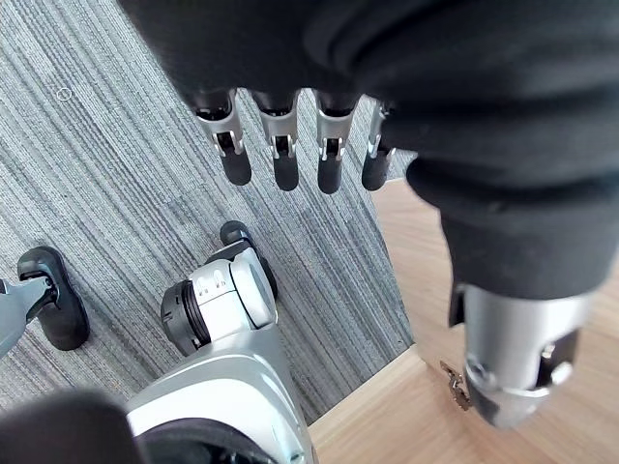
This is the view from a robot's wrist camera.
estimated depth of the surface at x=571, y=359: 4 in
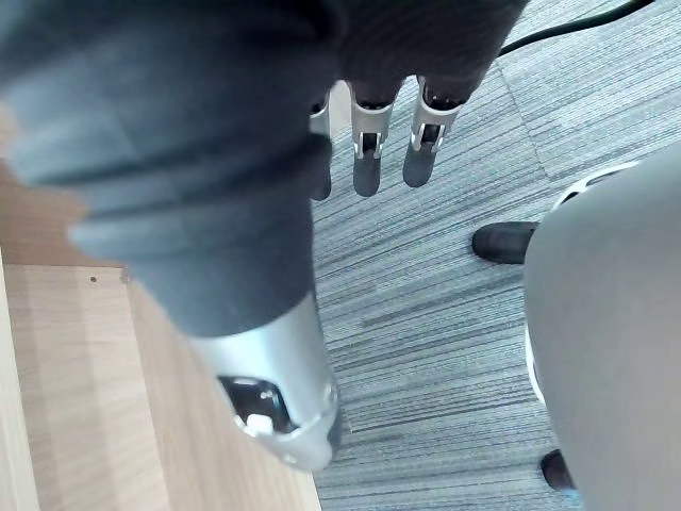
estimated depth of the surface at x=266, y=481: 25 in
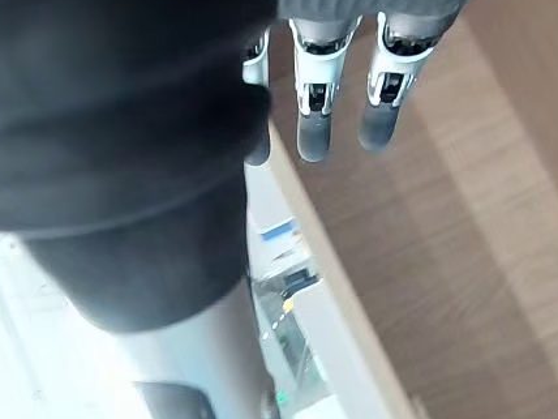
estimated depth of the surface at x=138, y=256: 3 in
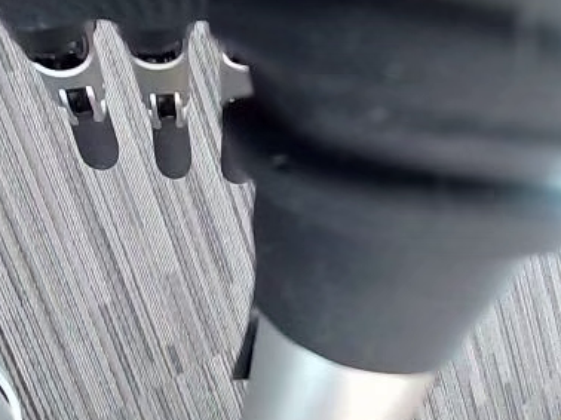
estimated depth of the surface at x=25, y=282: 20 in
